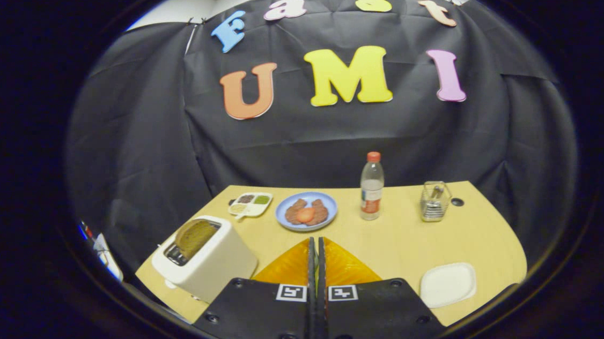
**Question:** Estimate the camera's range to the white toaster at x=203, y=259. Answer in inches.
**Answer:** ~8.6 in

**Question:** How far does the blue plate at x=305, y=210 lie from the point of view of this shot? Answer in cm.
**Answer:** ~55.1 cm

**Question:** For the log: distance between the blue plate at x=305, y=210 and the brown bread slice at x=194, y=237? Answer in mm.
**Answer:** ~369 mm

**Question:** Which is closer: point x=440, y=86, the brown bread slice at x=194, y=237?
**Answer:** the brown bread slice at x=194, y=237

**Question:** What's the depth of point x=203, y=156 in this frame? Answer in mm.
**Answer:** ~922 mm

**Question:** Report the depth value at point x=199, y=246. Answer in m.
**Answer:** ~0.247 m

